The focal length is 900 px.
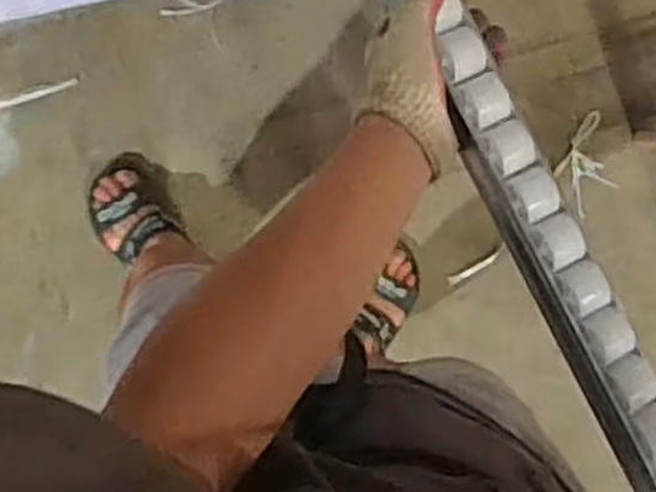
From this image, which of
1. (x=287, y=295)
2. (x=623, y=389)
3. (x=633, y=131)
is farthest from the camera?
(x=633, y=131)

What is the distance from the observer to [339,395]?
1.848 ft

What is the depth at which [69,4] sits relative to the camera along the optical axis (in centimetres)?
140.4

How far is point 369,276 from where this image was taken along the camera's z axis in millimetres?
525

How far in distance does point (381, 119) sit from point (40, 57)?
1034 mm

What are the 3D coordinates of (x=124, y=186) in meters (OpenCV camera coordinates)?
(-0.304, -0.095, 1.424)

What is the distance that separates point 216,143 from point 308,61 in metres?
0.197

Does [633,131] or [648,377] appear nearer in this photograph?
[648,377]

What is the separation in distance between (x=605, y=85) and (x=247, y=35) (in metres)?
0.593

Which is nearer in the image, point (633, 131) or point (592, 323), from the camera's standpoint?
point (592, 323)

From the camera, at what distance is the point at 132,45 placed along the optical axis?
4.690ft

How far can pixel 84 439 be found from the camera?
355mm

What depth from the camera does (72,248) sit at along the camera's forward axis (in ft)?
4.890

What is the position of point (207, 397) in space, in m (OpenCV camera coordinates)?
(-0.055, 0.071, 0.452)

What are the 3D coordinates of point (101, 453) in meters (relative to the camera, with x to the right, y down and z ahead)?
(-0.080, 0.074, 0.351)

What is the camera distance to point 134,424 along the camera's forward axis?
420 mm

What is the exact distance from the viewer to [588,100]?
1.447 meters

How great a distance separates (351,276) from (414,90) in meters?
0.124

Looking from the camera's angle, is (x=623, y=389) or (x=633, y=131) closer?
(x=623, y=389)

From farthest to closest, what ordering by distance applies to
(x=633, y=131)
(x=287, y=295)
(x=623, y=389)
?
1. (x=633, y=131)
2. (x=623, y=389)
3. (x=287, y=295)

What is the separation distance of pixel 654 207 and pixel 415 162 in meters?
1.023

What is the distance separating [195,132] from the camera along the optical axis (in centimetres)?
145.4

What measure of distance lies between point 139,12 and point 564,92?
0.695m
